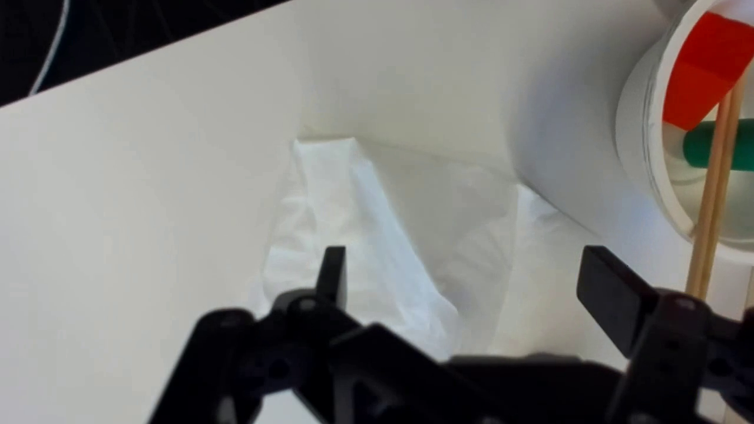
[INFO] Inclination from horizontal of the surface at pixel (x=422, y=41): 0 deg
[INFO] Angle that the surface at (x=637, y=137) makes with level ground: 68 deg
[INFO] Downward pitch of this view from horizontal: 76 deg
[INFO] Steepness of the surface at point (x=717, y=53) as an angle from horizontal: 43 deg
